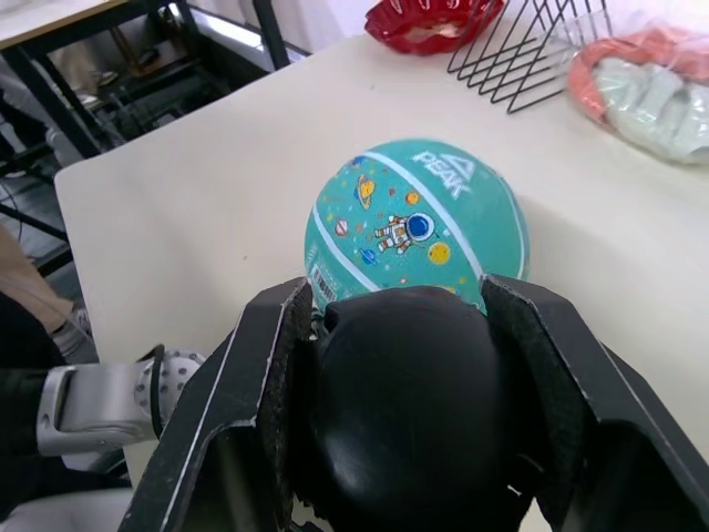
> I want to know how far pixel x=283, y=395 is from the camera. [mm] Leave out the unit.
68
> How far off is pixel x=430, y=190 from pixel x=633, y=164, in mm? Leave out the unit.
324
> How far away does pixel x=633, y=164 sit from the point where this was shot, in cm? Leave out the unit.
45.8
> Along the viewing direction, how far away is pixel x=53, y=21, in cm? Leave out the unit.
111.9
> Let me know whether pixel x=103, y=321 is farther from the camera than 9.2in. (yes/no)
Yes.
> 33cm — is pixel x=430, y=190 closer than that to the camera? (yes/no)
Yes.
